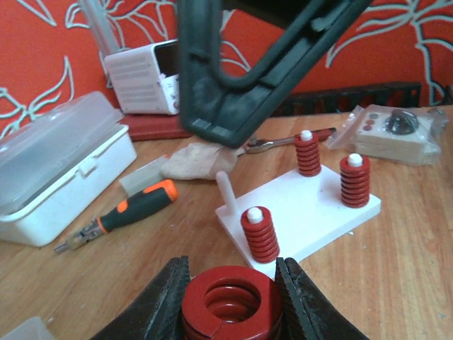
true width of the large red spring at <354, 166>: 28mm
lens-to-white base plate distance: 311mm
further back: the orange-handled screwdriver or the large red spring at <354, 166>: the orange-handled screwdriver
